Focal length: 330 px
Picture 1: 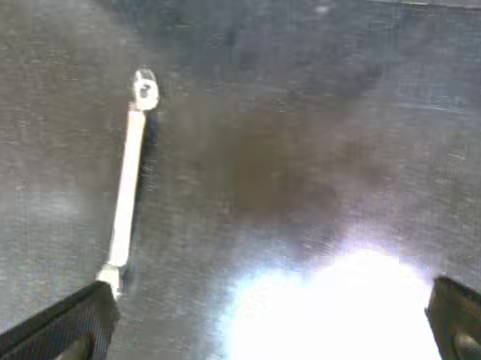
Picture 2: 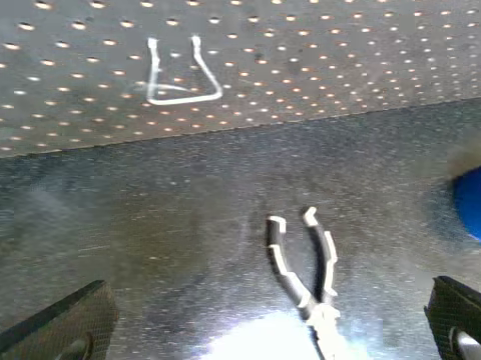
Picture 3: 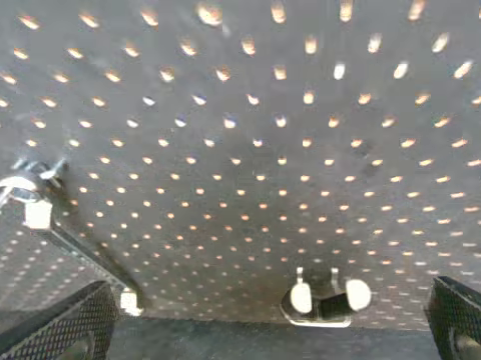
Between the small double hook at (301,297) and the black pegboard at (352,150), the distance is 87 mm.
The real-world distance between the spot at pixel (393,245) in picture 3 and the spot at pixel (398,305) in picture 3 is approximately 103 mm.
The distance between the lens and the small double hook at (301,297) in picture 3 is 181 mm.
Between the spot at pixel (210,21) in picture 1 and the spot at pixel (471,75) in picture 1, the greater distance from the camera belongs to the spot at pixel (210,21) in picture 1.
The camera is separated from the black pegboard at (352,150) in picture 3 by 163 mm.
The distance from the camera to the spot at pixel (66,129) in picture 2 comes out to 280 mm.
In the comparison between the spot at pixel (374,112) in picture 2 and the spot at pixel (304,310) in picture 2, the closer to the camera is the spot at pixel (304,310) in picture 2.
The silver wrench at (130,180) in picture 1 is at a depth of 289 mm.
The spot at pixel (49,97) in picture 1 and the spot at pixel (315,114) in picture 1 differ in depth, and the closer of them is the spot at pixel (315,114) in picture 1.
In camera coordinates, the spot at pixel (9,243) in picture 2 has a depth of 269 mm.
